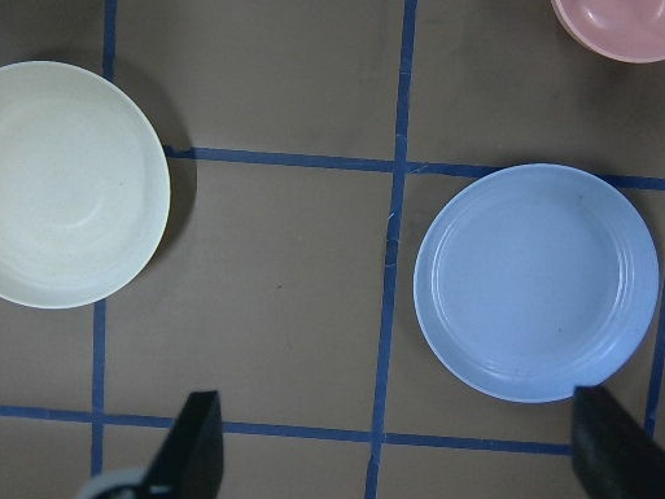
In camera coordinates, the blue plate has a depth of 515 millimeters.
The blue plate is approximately 201 millimeters in width.
